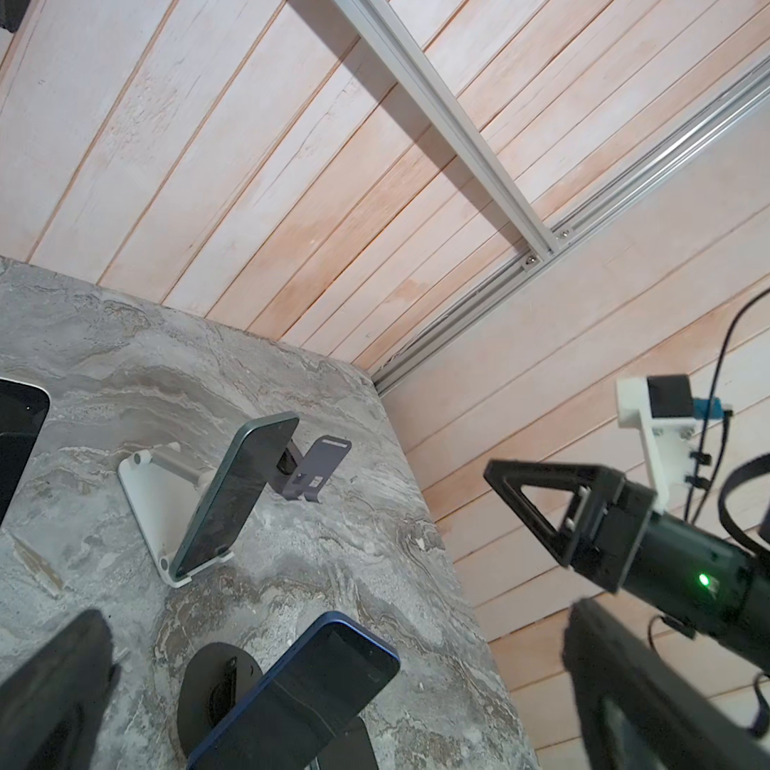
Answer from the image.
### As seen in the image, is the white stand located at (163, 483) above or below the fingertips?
In the image, the white stand located at (163, 483) is above the fingertips.

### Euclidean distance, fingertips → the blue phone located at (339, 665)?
10.0in from the fingertips.

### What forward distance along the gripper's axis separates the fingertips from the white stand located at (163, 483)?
11.1in in the pointing direction.

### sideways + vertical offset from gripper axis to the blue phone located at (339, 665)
The gripper should go 0.2in to the right and 8.5in down.

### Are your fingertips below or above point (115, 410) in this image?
The fingertips appear below point (115, 410) in the image.

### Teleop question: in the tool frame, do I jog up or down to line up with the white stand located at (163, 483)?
Move the gripper down.

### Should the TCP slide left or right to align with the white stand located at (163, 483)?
The answer is left.

